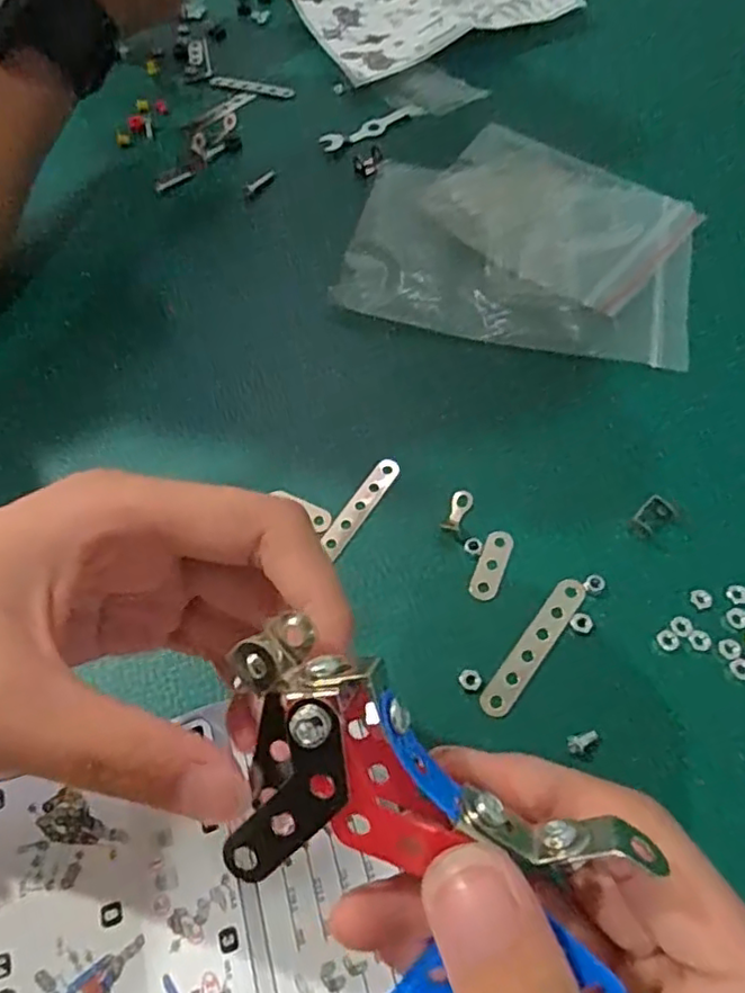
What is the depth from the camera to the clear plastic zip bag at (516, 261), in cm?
33.1
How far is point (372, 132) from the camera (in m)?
0.398
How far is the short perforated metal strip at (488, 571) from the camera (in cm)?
25.4
